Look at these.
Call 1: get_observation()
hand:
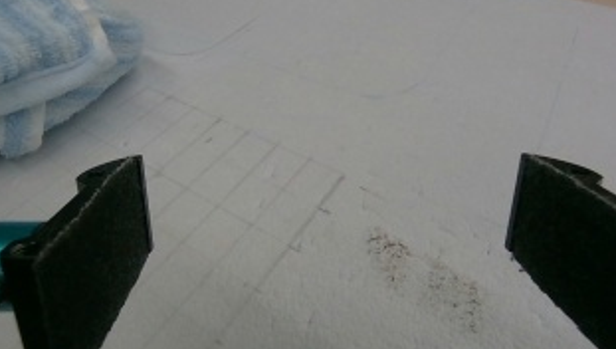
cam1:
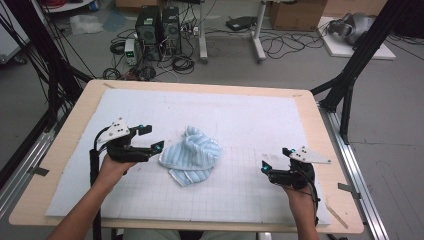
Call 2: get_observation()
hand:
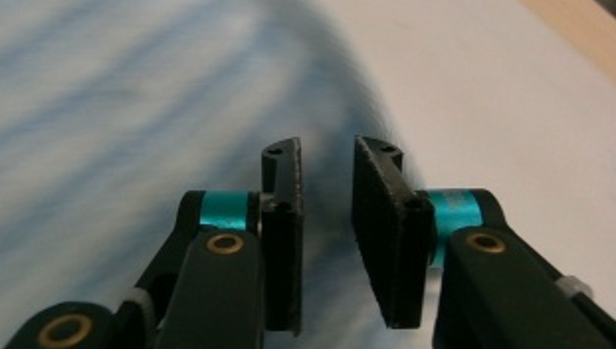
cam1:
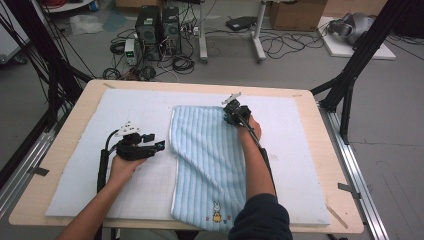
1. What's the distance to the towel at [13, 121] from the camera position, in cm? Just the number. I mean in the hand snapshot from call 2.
9.5
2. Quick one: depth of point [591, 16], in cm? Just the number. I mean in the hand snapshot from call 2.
18.9
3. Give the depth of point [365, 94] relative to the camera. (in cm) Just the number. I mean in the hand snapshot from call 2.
13.0
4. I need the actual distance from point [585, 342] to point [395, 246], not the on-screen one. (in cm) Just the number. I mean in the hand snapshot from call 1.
7.1
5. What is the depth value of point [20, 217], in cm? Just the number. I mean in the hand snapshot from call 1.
18.8
